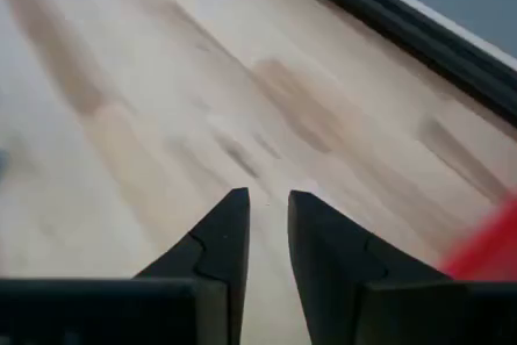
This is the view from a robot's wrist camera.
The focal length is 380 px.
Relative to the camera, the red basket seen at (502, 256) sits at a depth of 20.4 centimetres.
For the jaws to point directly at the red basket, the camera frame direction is down.
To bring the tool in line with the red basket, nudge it right.
